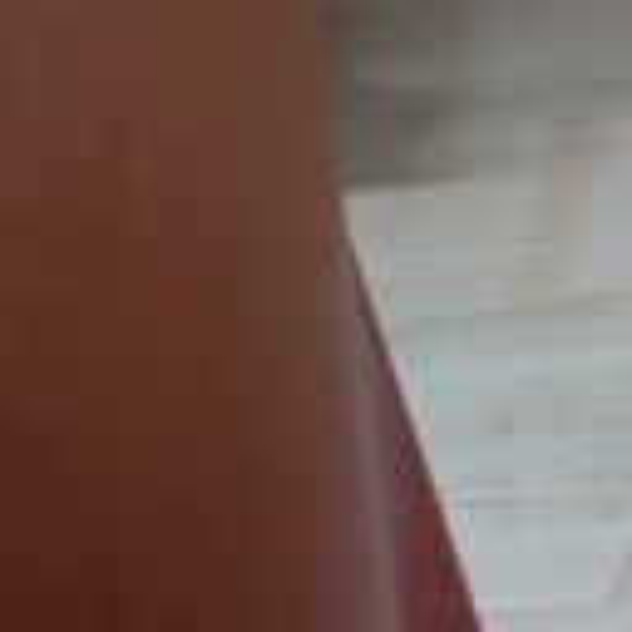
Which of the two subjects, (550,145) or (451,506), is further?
(451,506)

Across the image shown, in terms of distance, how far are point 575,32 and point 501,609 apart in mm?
160

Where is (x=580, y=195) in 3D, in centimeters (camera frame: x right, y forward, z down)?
(6.0, 14.0, -2.0)

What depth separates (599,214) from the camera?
0.143m

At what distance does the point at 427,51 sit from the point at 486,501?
11.3 centimetres

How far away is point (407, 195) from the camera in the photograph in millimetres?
136

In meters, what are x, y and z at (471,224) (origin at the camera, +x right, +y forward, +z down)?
(0.036, 0.141, -0.016)

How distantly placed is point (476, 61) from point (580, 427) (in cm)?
9.4

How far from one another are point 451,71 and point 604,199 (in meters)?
0.046

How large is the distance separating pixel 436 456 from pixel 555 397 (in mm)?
35

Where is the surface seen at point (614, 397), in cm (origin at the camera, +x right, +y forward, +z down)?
(8.3, 17.3, 1.7)

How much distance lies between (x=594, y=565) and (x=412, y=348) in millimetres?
108

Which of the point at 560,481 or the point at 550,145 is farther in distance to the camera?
the point at 560,481

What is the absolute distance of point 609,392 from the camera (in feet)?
0.563

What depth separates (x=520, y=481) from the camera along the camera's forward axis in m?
0.188

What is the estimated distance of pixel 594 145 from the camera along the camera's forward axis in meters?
0.134

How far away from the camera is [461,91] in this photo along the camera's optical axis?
12.5cm

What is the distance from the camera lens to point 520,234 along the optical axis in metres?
0.144

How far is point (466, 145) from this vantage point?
0.432 feet

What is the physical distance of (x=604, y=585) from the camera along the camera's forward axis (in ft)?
0.722
